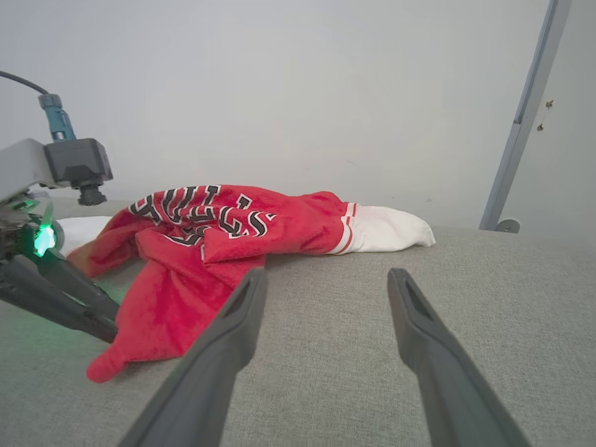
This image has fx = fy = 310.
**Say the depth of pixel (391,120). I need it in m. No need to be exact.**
0.46 m.

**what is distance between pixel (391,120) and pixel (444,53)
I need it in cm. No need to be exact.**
11 cm.

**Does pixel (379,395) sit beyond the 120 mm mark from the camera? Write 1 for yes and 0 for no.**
1

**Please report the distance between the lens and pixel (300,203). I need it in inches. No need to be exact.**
12 in.

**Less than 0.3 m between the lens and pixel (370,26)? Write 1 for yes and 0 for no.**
0

